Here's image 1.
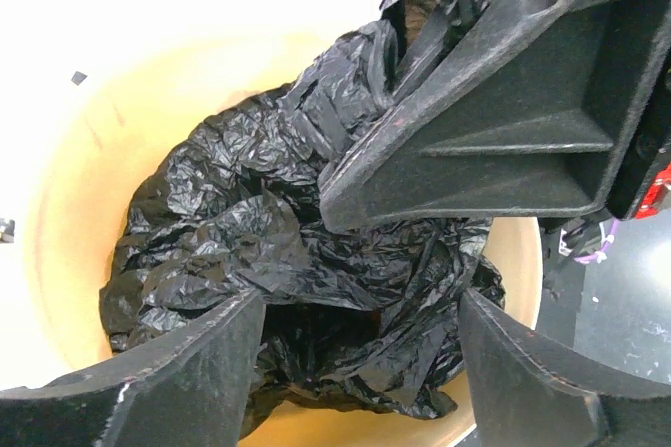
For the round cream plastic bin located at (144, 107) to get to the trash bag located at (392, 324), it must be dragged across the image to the right.
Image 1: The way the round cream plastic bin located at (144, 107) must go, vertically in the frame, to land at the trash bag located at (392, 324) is down.
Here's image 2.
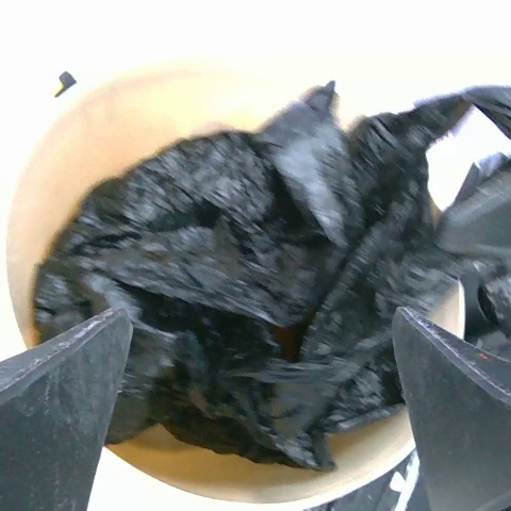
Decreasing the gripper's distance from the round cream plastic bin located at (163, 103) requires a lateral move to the left.
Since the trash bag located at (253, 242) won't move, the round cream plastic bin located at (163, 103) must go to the right in the image to meet it.
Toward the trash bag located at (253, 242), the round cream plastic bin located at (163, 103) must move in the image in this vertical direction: down.
